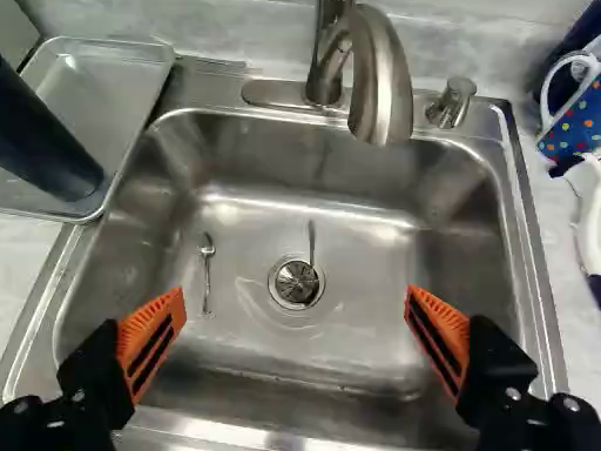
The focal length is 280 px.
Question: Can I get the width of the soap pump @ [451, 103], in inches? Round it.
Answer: Just about 2 in.

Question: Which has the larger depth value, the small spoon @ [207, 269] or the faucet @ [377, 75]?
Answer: The small spoon is further.

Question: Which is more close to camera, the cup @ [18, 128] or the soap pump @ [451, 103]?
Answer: That's the cup.

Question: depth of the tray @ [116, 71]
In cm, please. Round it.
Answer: About 48 cm from the camera.

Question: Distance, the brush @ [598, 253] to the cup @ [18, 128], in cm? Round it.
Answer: It comes to 67 cm.

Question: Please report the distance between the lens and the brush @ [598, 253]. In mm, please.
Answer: Depth: 348 mm.

